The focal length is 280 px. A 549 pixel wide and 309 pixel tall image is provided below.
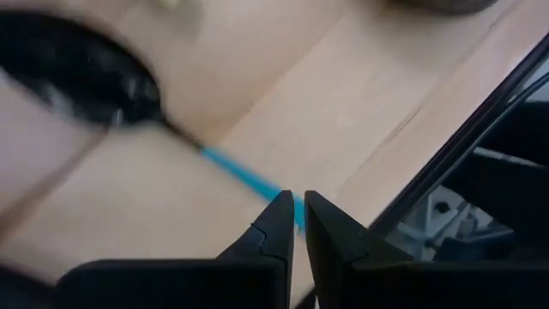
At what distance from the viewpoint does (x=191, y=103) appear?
0.149m

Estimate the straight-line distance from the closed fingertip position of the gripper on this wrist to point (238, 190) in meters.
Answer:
0.076

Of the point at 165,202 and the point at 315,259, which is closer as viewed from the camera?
the point at 315,259

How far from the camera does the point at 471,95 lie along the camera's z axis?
0.758ft

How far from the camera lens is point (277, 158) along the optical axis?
0.180 meters

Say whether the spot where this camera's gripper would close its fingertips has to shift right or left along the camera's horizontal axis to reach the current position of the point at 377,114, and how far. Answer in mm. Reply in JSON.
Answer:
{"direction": "right", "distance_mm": 62}

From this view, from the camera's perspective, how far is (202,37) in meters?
0.140

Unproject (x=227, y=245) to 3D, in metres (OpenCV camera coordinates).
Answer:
(-0.033, 0.059, 0.187)

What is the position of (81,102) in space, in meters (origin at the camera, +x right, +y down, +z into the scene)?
(-0.085, -0.024, 0.120)

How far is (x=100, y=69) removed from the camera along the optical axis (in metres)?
0.119

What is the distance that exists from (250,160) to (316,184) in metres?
0.054

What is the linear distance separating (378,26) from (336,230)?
15.4 cm

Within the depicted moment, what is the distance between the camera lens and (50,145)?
130 millimetres

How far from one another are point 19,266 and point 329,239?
16.8 centimetres

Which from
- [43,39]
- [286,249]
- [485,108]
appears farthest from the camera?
[485,108]

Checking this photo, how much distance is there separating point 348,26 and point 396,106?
7.1cm

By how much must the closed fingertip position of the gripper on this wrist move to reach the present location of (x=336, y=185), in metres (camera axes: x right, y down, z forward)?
(0.034, 0.003, 0.097)

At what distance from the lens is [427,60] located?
201 mm

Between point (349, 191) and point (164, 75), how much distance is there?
0.151 metres

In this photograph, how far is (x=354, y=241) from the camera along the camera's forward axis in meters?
0.066

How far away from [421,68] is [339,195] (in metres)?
0.111

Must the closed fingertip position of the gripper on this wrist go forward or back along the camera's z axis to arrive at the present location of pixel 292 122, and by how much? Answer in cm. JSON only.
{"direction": "forward", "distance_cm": 6.6}

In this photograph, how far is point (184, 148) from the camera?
0.155 metres

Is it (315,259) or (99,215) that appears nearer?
(315,259)

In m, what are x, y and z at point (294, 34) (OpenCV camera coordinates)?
(0.010, -0.069, 0.158)

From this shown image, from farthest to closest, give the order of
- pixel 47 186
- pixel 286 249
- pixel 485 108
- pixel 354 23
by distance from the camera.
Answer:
pixel 485 108 → pixel 354 23 → pixel 47 186 → pixel 286 249

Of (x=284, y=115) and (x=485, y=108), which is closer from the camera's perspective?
(x=284, y=115)
